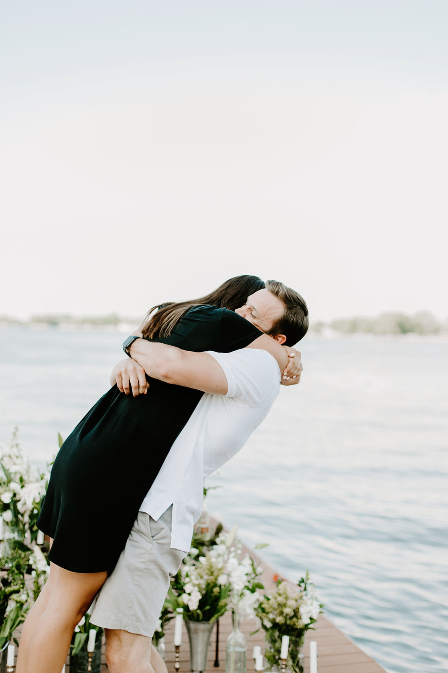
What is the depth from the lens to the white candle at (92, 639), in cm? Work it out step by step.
Edges: (93, 628), (90, 652)
True size across the view ~ 9.6 cm
Size in the image = sqrt((93 - 90)**2 + (652 - 628)**2) = 24 px
Focal length ~ 590 px
Depth = focal length * true size / size in the image = 590 * 9.6 / 24 = 236.0 cm
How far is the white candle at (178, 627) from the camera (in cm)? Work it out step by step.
Edges: (179, 613), (177, 645)
True size across the view ~ 13.2 cm
Size in the image = sqrt((179 - 177)**2 + (645 - 613)**2) = 32 px
Depth = focal length * true size / size in the image = 590 * 13.2 / 32 = 243.4 cm
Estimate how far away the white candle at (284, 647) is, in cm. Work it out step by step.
Edges: (286, 635), (283, 659)
True size across the view ~ 10.0 cm
Size in the image = sqrt((286 - 283)**2 + (659 - 635)**2) = 24 px
Depth = focal length * true size / size in the image = 590 * 10.0 / 24 = 245.8 cm
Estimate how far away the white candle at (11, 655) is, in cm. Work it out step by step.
Edges: (11, 644), (10, 667)
True size across the view ~ 8.2 cm
Size in the image = sqrt((11 - 10)**2 + (667 - 644)**2) = 23 px
Depth = focal length * true size / size in the image = 590 * 8.2 / 23 = 210.3 cm
